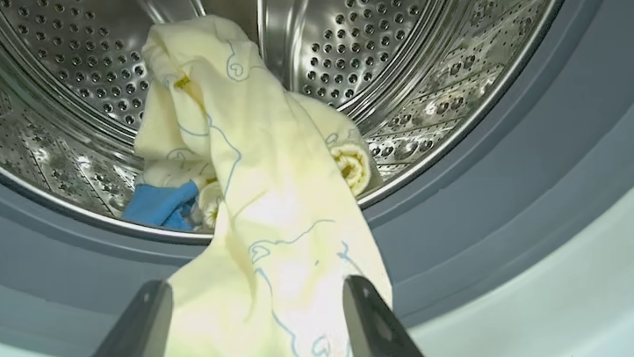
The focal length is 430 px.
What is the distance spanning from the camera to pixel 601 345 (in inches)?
7.81

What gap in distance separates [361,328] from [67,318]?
0.13 m

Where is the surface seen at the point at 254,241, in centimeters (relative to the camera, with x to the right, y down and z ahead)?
(-2.4, 2.4, 16.5)

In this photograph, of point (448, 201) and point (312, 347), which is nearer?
point (312, 347)

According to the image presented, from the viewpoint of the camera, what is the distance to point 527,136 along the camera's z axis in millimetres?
183

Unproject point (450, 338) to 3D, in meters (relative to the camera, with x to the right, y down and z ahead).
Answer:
(0.056, 0.068, 0.186)

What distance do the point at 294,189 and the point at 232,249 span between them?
0.119 ft

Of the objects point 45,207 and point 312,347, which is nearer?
point 312,347

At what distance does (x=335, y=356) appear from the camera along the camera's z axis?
0.15 meters

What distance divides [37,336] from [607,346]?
23.9cm

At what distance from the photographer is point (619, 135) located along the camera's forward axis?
0.15m

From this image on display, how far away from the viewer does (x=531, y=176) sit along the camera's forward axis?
0.17m

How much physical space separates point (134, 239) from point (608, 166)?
0.659 feet

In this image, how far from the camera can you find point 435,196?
21.2 centimetres

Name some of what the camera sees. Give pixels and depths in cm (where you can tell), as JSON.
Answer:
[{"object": "clothes", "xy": [271, 260], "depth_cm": 16.0}, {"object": "steel drum", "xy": [61, 39]}]

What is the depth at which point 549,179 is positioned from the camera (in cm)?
16.3

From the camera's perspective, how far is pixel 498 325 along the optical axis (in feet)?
0.61
